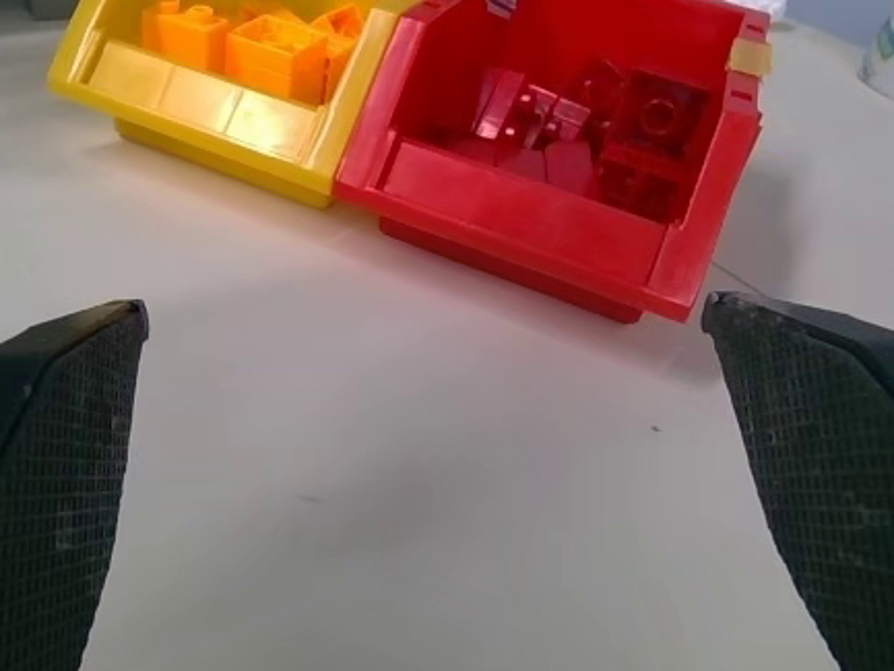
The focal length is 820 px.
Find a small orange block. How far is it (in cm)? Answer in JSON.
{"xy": [273, 54], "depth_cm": 31.3}
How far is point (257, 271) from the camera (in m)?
0.27
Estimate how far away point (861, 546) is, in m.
0.07
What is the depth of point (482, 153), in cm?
30.4
